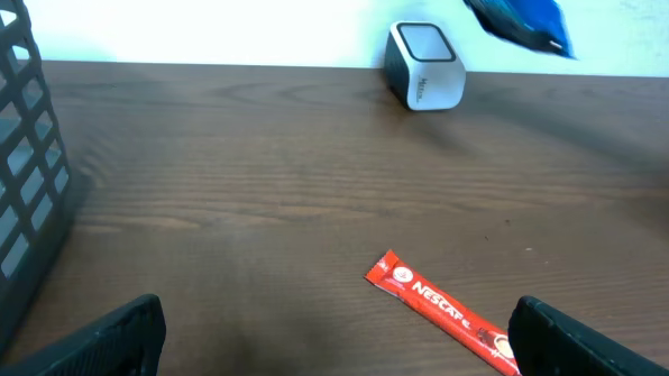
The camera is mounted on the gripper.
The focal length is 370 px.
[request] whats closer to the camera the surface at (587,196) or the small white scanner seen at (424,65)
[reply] the surface at (587,196)
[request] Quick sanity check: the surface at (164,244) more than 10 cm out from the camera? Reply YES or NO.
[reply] YES
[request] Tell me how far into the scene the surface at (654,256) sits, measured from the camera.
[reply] ~34.1 cm
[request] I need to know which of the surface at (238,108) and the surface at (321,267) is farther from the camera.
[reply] the surface at (238,108)
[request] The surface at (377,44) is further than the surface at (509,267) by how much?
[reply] ~28.6 cm
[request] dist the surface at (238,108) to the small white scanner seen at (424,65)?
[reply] ~25.1 cm
